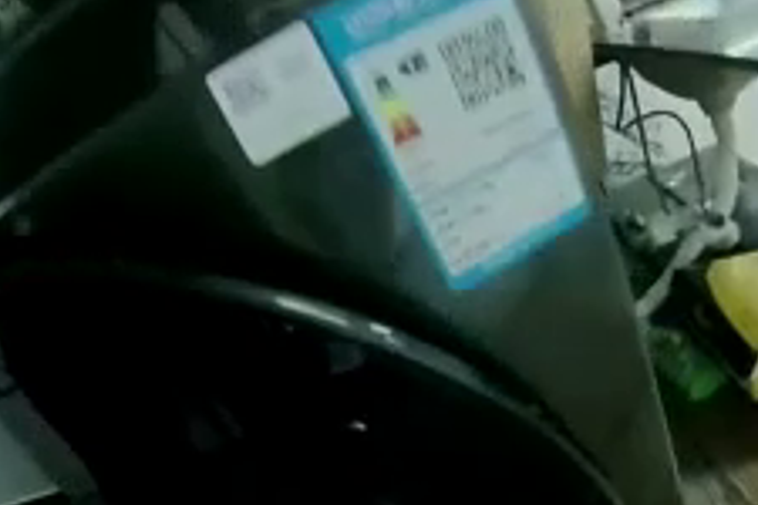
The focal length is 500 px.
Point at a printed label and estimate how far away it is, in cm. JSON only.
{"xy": [429, 48], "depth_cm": 15.8}
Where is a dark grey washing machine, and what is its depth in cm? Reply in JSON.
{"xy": [173, 95], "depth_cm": 15.1}
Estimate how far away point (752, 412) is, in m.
0.704
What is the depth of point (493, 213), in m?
0.183
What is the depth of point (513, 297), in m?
0.198
